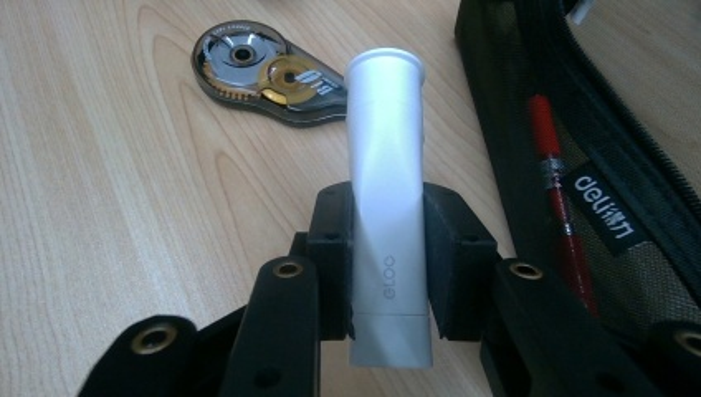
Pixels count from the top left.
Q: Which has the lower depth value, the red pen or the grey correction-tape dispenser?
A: the red pen
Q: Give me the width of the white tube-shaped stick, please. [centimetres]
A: 1.9 centimeters
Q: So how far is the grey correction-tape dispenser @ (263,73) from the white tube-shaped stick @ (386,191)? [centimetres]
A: 10.9 centimeters
